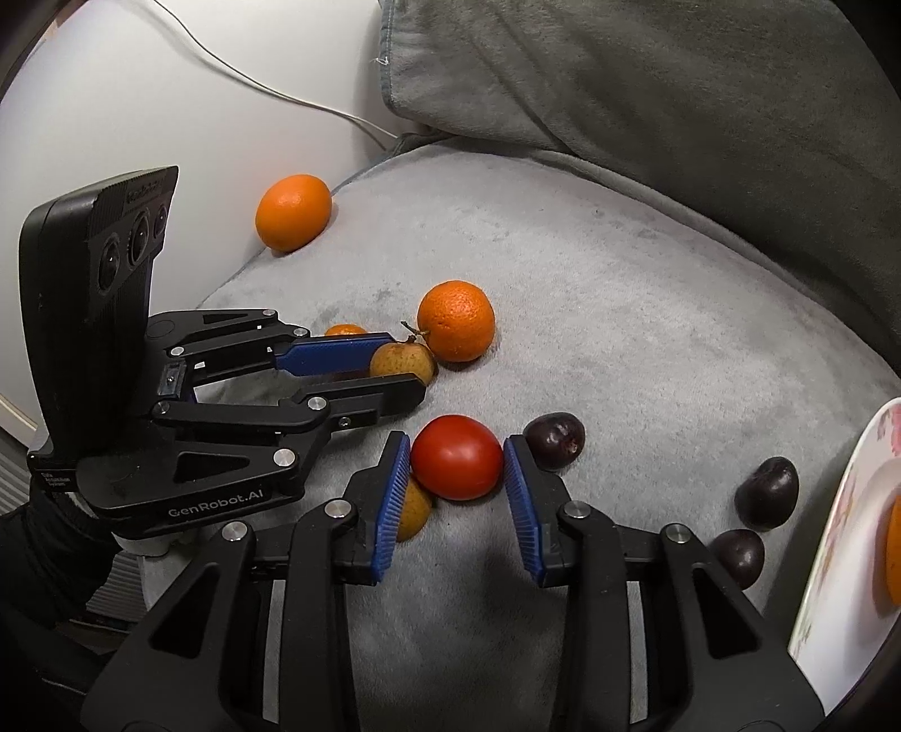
1. Swiping on a touchscreen showing this image from the large orange at (295, 209) straight over to the glossy red tomato at (455, 458), would the swipe go left or right? Format: JSON
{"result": "right"}
2. Two boxes are each made to snugly fit one item, the large orange at (295, 209) or the glossy red tomato at (455, 458). Which box is made for the large orange at (295, 209), the smaller box or the bigger box? Format: JSON
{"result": "the bigger box"}
3. Of the glossy red tomato at (455, 458) and the large orange at (295, 209), how many sit further left in the photo than the large orange at (295, 209): one or none? Format: JSON
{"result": "none"}
4. Starting at the camera, which would the arm touch after the longer straight move, the glossy red tomato at (455, 458) or the large orange at (295, 209)? Format: JSON
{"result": "the large orange"}
5. Suppose the right arm holds the large orange at (295, 209) and the left arm holds the glossy red tomato at (455, 458), each across its width. Which arm has its fingers closer together, right arm or left arm? Format: JSON
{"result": "left arm"}
6. Under the convention that brightness falls off with distance from the lens in a depth image, which object shows up more dimly, the large orange at (295, 209) or the tan fruit at (392, 357)? Format: JSON
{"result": "the large orange"}
